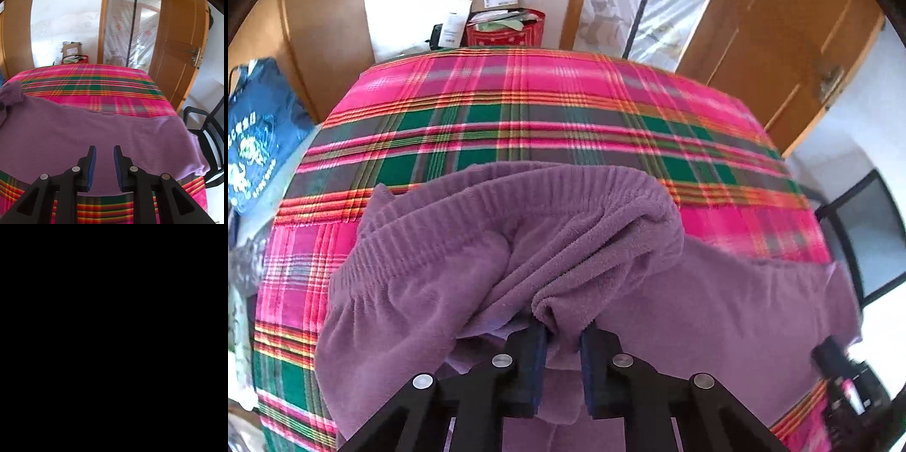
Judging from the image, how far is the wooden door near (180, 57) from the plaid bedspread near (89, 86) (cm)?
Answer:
94.9 centimetres
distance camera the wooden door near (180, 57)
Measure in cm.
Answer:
74.4 centimetres
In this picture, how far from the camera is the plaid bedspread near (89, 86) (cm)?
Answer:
31.9 centimetres
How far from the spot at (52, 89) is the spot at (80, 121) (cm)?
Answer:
18.6 centimetres
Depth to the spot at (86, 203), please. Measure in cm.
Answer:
9.7 centimetres
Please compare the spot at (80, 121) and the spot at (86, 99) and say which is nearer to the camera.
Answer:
The spot at (80, 121)
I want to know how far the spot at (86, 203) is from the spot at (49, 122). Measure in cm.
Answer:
15.0 centimetres
